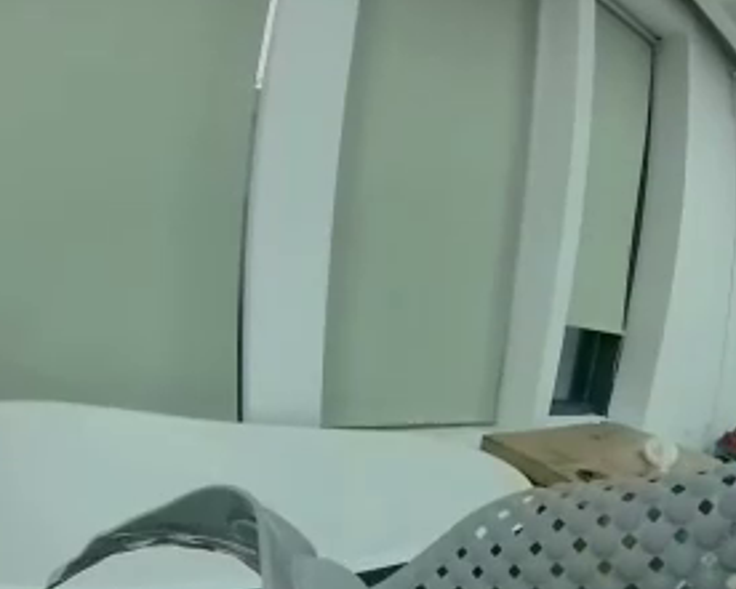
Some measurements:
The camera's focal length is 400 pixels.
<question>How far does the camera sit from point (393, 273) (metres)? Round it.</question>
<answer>1.4 m.</answer>
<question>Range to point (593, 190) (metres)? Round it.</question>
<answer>1.7 m.</answer>
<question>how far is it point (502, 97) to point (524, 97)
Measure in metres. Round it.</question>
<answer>0.1 m.</answer>
